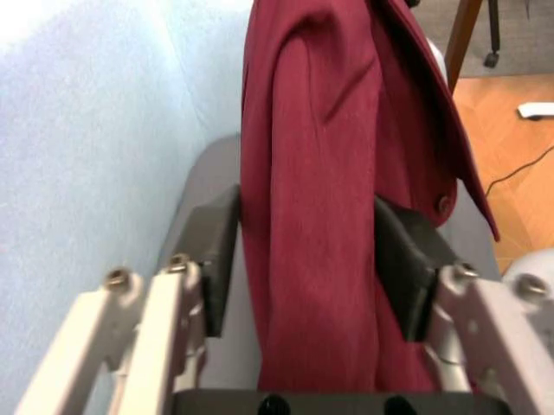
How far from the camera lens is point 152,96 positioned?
0.562m

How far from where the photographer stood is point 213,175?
0.682 meters

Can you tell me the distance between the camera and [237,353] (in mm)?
446

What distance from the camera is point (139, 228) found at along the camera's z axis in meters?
0.531

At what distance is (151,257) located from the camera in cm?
56.3

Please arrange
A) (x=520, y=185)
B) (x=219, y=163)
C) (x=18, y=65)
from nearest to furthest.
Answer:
(x=18, y=65) < (x=219, y=163) < (x=520, y=185)

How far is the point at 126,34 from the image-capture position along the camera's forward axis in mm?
497

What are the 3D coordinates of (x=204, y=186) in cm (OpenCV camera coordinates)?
(-16.5, -4.2, 66.7)

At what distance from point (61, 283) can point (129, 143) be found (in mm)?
207

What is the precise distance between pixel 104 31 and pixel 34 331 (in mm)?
350

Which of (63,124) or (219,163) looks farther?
(219,163)

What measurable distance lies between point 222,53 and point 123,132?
244 mm

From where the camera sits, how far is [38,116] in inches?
14.18

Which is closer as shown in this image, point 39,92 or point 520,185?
point 39,92

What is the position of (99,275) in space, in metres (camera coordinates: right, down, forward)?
(-0.279, 0.079, 0.447)

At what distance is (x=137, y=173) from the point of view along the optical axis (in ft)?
1.723

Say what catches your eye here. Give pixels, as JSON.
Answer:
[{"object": "red cloth", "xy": [321, 174]}]

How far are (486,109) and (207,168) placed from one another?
47.09 inches
